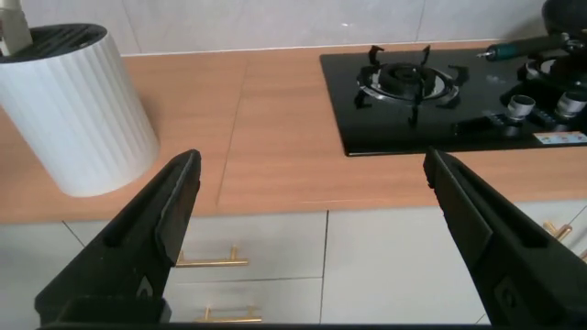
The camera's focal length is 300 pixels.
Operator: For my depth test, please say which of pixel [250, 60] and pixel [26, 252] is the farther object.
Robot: pixel [250, 60]
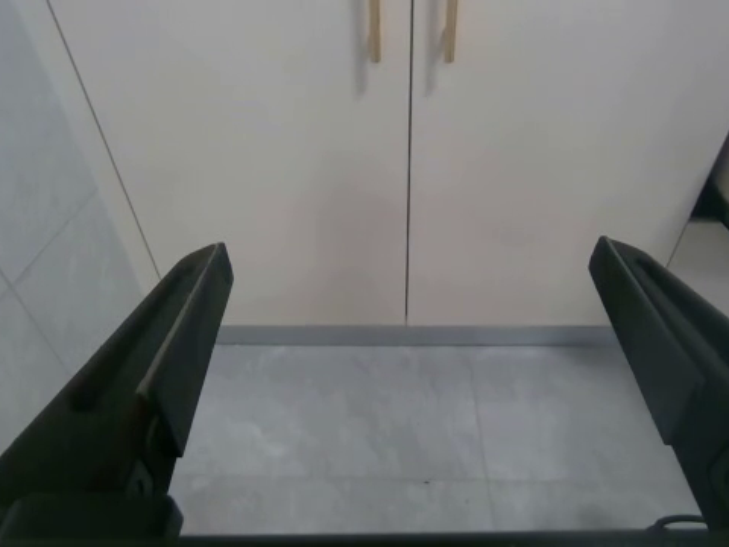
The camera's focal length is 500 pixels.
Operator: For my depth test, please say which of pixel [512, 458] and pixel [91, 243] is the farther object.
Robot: pixel [512, 458]
